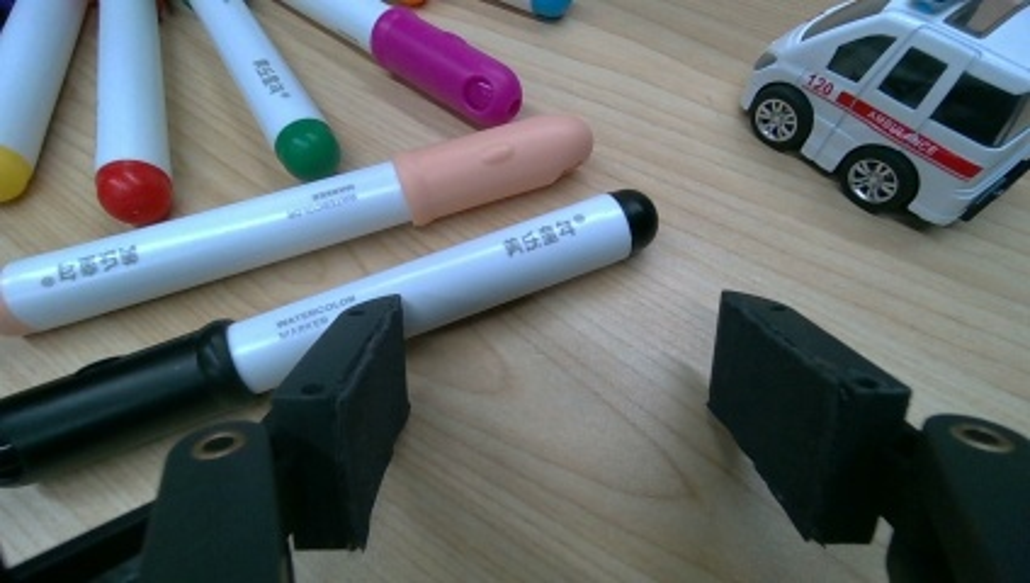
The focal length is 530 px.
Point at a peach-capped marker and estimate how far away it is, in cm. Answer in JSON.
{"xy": [69, 285], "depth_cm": 10.8}
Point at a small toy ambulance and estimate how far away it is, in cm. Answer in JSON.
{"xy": [887, 91], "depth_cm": 11.3}
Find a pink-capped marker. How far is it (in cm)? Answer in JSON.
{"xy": [423, 54], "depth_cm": 14.1}
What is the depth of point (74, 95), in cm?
15.5
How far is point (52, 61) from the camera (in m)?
0.15
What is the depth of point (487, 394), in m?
0.11
